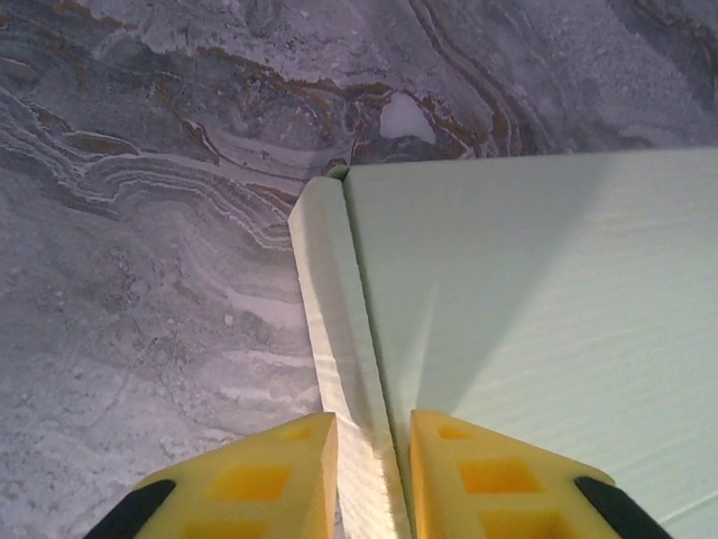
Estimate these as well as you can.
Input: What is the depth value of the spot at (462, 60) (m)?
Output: ~0.167 meters
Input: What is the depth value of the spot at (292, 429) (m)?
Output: ~0.080 meters
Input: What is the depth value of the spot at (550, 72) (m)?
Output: ~0.184 meters
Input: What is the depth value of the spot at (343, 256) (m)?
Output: ~0.103 meters
